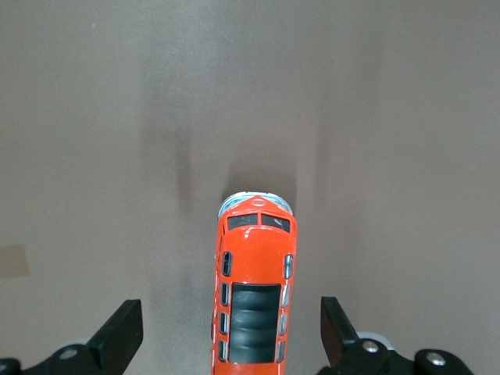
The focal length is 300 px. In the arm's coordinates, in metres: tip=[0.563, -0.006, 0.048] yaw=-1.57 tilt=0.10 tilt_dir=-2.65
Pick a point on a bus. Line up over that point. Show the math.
Bus: at (254, 285)
Where the gripper would land: (233, 305)
Error right in the picture ≈ 0.012 m
Error up in the picture ≈ 0.011 m
Picture right, in the arm's axes = (cos(yaw), sin(yaw)) = (cos(-1.57), sin(-1.57)) = (0.001, -1.000)
Picture up, in the arm's axes = (-sin(yaw), cos(yaw)) = (1.000, 0.001)
Move = error right × picture right + error up × picture up = 0.012 × (0.001, -1.000) + 0.011 × (1.000, 0.001) = (0.011, -0.012) m
New position = tip + move = (0.563, -0.006) + (0.011, -0.012) = (0.574, -0.018) m
Length of the move = √(0.011² + (-0.012)²) = 0.016 m
Lined up already (within 0.02 m)? 0.016 < 0.02, so yes
